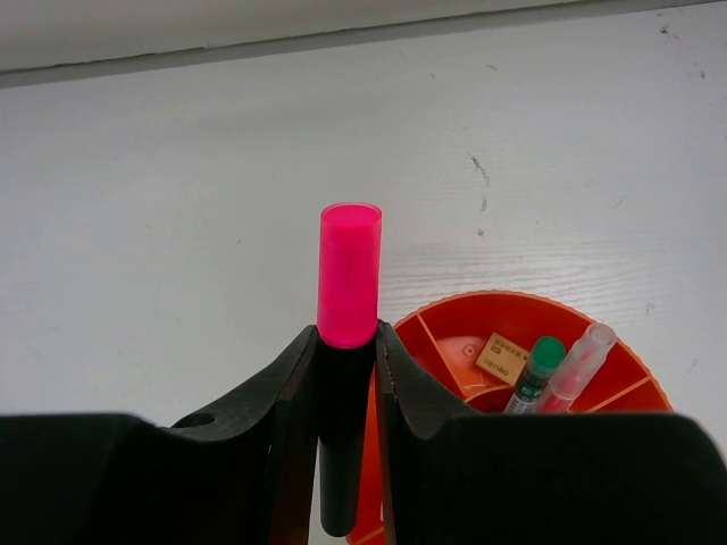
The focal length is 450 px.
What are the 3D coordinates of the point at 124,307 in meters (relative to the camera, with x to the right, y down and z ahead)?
(-0.178, 0.023, 0.329)

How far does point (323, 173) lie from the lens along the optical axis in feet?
1.108

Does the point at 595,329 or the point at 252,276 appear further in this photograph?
the point at 252,276

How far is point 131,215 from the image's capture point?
0.347 metres

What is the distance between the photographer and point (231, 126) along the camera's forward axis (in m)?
0.357

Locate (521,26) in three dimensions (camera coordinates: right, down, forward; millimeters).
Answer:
(124, -197, 351)

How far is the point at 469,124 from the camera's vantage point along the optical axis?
33.5 centimetres

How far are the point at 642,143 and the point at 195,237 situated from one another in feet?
1.089

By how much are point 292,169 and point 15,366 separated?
0.822 feet

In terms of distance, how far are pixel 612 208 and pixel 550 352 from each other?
209 mm

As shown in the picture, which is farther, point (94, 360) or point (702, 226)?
point (94, 360)

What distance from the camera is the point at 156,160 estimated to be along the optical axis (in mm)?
357

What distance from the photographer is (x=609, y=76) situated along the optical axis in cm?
33.2

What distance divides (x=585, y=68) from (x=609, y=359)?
24.2cm

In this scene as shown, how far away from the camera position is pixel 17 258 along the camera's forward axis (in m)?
0.349

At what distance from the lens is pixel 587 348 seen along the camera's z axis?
0.130 m

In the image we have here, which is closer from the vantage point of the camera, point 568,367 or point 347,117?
point 568,367
